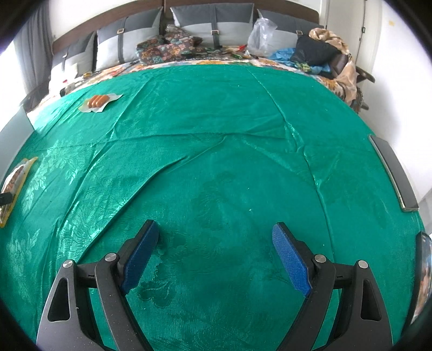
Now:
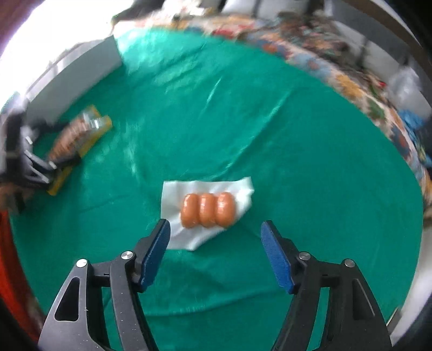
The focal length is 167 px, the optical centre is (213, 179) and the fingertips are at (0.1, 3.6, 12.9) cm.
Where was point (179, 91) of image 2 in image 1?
[76, 117]
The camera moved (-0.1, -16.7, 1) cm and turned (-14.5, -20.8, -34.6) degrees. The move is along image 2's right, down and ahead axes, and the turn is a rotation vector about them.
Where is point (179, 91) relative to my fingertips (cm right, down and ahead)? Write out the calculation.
Same point in image 1: (76, 117)
Lens distortion: too large to triangulate
Estimated depth ≈ 24.9 cm
Right of the camera ≈ -5.7 cm
Down from the camera ≈ -14.8 cm
From the fingertips = (right, down, depth) - fingertips = (-5.7, -14.8, 24.9) - (0.1, 3.6, 12.9) = (-5.8, -18.4, 12.0) cm
Between the fingers? no
